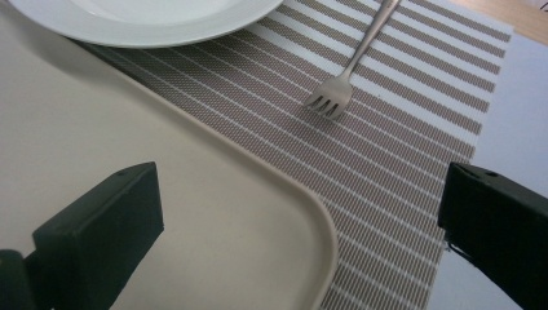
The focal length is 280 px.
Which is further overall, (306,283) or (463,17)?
(463,17)

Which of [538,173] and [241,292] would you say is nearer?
[241,292]

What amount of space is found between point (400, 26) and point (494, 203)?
20.8cm

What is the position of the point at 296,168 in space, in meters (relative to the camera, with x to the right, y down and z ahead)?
(0.014, 0.008, 0.167)

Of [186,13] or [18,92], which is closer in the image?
[18,92]

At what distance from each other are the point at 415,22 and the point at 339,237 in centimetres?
20.1

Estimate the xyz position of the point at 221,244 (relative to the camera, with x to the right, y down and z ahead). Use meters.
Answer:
(-0.026, 0.046, 0.142)

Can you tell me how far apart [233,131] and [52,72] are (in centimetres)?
12.4

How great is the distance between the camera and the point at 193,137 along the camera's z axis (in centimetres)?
16.6

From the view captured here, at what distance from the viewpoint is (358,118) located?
0.188 meters

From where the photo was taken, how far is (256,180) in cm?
15.7

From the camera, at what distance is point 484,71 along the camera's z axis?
8.65 inches

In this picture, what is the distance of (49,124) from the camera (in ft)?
0.537

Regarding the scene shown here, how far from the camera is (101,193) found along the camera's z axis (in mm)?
69

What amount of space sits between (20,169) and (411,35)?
0.936 feet

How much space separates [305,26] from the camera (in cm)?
22.3

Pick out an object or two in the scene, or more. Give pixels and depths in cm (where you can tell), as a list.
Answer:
- fork (352, 67): 20.4 cm
- plate (147, 21)

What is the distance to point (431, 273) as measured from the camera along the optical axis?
0.481 feet
